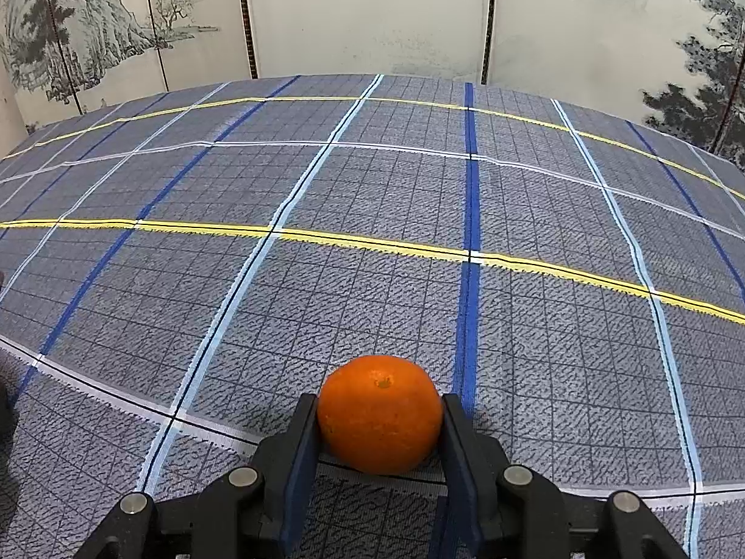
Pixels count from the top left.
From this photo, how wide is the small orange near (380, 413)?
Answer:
Just about 35 millimetres.
